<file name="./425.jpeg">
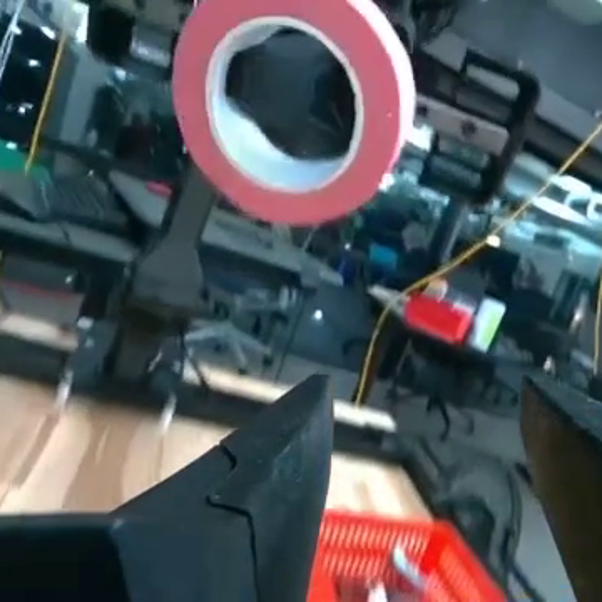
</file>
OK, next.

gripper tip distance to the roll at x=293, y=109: 95 mm
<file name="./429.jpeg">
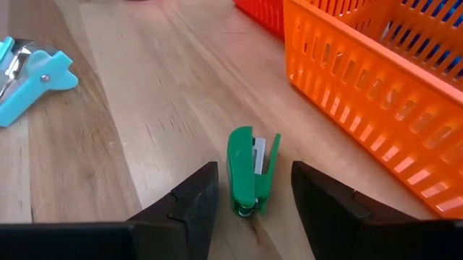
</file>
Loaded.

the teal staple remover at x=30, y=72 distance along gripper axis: 39 mm
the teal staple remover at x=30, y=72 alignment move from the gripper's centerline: 127 mm to the left, then 40 mm up
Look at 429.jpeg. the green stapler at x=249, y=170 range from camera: 101 mm
